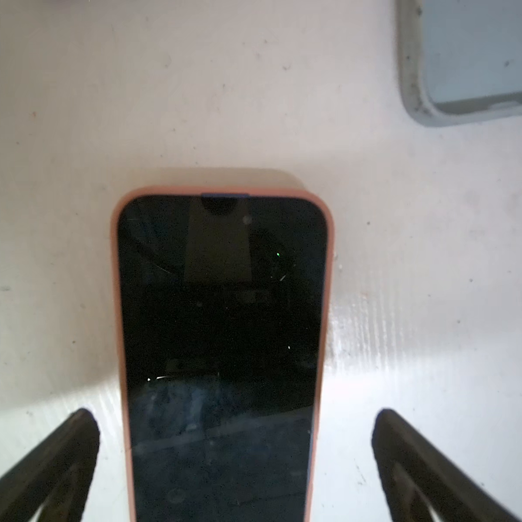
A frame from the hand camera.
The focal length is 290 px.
Query: When the thin blue strip is moved to the pink case at pixel <116, 280>, is the motion up or down in the image?
Result: down
Query: Picture the gripper moving 51 millimetres forward the way it points: would its fingertips end up past the thin blue strip?
Result: yes
Query: Is the gripper currently left of the pink case at pixel <116, 280>?
Result: no
Query: Compared with the pink case at pixel <116, 280>, is the phone further right or left in the photo?
Result: right
Query: in the photo, does the thin blue strip have to go down or up to get to the phone?
Result: down
Query: Where the thin blue strip is the reference, is the pink case at pixel <116, 280> right or left of it in the photo?
Result: left
